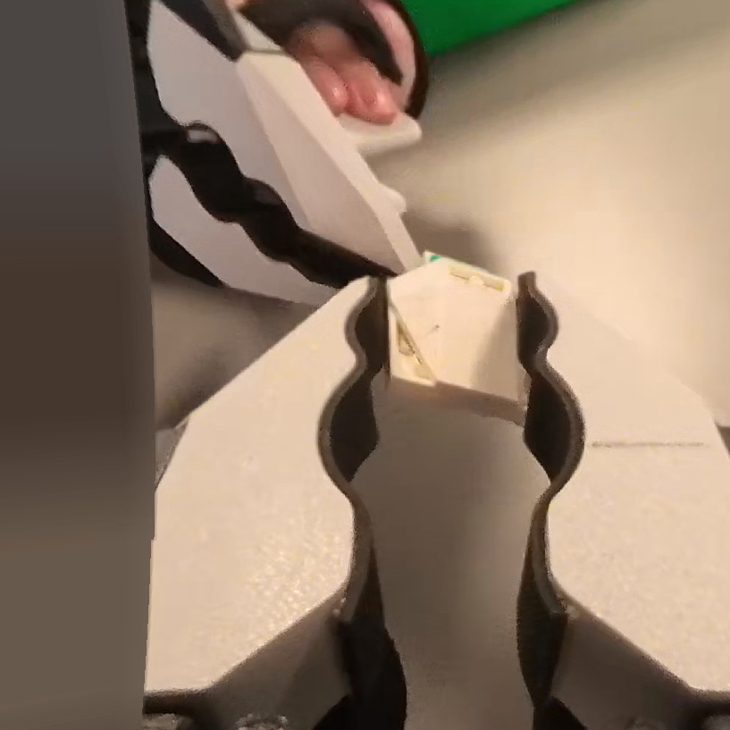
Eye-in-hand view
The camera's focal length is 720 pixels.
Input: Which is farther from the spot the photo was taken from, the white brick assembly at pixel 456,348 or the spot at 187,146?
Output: The spot at 187,146, it's more distant.
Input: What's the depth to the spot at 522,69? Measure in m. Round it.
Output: Maybe 0.34 meters.
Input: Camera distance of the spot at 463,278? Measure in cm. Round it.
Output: Estimated at 14 centimeters.
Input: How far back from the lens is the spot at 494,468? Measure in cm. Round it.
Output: Looks like 20 centimeters.
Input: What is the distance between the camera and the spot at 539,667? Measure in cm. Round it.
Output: Its depth is about 7 centimeters.
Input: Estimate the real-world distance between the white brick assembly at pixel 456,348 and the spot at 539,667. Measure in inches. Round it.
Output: About 3 inches, straight-line.
